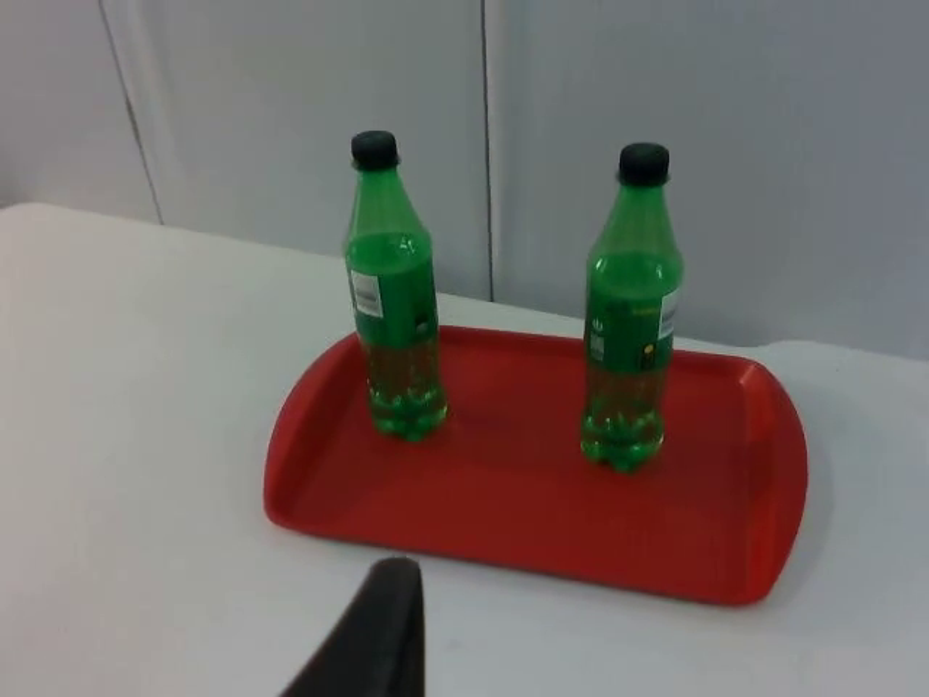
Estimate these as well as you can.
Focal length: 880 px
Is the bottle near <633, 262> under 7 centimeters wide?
yes
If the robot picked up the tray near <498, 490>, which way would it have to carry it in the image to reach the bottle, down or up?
up
